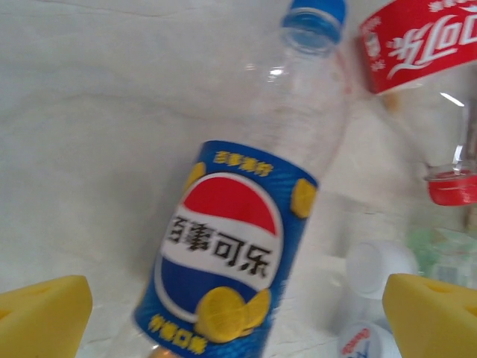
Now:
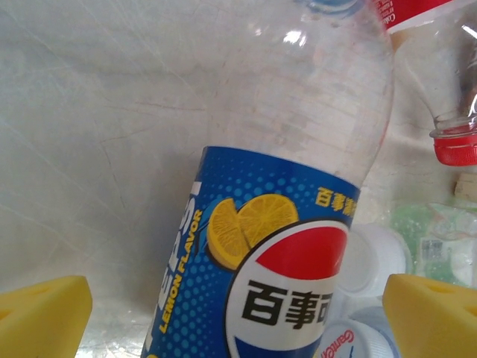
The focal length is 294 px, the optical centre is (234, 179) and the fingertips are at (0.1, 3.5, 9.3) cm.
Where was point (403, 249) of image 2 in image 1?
[412, 261]
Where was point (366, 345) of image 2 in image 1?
[380, 342]
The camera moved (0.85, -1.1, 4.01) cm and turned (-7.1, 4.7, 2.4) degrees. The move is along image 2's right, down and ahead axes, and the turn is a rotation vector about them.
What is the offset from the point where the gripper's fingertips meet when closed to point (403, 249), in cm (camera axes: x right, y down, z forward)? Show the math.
Match in image 1: (412, 261)
Lens distortion: small
Without the rotation = (412, 261) rotated by (7.1, -4.7, -2.4) degrees = (379, 214)
Parallax in y = 214 − 249 = -35 px
Pixels from centre = 214 − 179 = 35 px
Depth = (focal length × move down − pixels from centre × move ahead) / parallax = (294 × (-1.1) − 35 × 4.01) / (-35) = (-323.4 − 140.35) / (-35) = -463.75 / (-35) = 13.2 cm
Right of the camera = (x − centre x) × depth / focal length = (403 − 234) × 13.2 / 294 = 7.6 cm
Down from the camera = (y − centre y) × depth / focal length = (249 − 179) × 13.2 / 294 = 3.1 cm
Offset = (right, down, depth) − fingertips = (7.6, 3.1, 13.2) − (0.1, 3.5, 9.3) = (7.5, -0.4, 3.9) cm
If I closed now, would that point be between the fingertips? no
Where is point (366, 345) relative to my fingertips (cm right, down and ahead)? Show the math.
Match in image 1: (380, 342)
Lens distortion: small
Without the rotation = (380, 342) rotated by (7.1, -4.7, -2.4) degrees = (349, 287)
Parallax in y = 287 − 345 = -58 px
Pixels from centre = 287 − 179 = 108 px
Depth = (focal length × move down − pixels from centre × move ahead) / parallax = (294 × (-1.1) − 108 × 4.01) / (-58) = (-323.4 − 433.08) / (-58) = -756.48 / (-58) = 13.0 cm
Right of the camera = (x − centre x) × depth / focal length = (366 − 234) × 13.0 / 294 = 5.8 cm
Down from the camera = (y − centre y) × depth / focal length = (345 − 179) × 13.0 / 294 = 7.3 cm
Offset = (right, down, depth) − fingertips = (5.8, 7.3, 13.0) − (0.1, 3.5, 9.3) = (5.7, 3.8, 3.7) cm
If I closed now, would that point be between the fingertips? no
